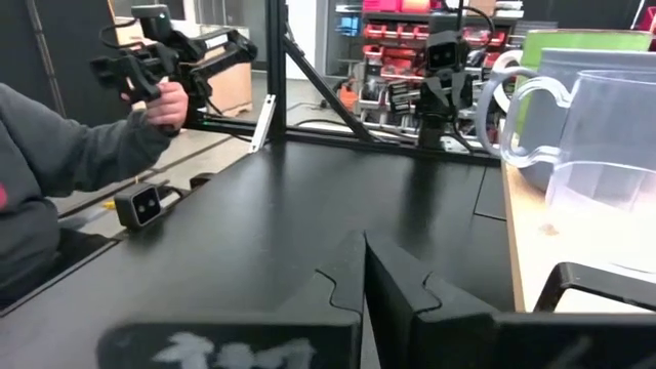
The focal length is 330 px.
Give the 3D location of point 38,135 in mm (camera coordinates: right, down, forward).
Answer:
(-598, -103, 677)

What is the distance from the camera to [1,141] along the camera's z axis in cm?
60.8

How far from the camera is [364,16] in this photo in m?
2.049

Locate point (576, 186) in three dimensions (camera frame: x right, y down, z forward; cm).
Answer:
(11.5, 0.0, 15.5)

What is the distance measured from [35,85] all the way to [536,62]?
8.501 ft

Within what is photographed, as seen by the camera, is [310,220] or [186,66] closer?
[310,220]

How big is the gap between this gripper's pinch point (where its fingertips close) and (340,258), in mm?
29

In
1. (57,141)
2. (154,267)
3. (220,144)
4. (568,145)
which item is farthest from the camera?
(220,144)

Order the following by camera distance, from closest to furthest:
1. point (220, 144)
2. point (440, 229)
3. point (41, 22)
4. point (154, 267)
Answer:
point (154, 267), point (440, 229), point (41, 22), point (220, 144)

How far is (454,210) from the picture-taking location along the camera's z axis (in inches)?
19.81

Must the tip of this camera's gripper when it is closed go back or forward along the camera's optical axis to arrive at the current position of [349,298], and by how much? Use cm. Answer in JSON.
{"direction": "back", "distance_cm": 4.6}

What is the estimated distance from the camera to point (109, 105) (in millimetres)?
2346

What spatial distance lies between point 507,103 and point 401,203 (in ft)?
0.715

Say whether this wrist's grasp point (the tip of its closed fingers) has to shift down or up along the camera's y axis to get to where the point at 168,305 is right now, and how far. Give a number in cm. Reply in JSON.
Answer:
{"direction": "down", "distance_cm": 9.4}

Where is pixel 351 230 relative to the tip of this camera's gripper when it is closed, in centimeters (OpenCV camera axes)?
(1.6, 4.0, 33.5)

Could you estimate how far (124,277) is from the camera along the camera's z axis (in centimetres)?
34.1

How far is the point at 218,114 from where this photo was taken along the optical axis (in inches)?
33.56

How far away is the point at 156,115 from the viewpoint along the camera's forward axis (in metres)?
0.607

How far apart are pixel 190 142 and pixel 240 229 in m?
3.027

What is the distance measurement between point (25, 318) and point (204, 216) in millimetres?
205

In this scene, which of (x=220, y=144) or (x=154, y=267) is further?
(x=220, y=144)

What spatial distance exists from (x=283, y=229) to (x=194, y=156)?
2.668 metres

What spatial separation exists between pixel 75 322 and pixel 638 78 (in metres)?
0.432

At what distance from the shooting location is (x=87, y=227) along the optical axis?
36.63 inches

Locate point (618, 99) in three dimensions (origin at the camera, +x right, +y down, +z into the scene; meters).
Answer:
(0.119, -0.036, 0.137)

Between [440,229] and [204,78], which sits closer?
[440,229]

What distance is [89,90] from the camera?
7.281 feet
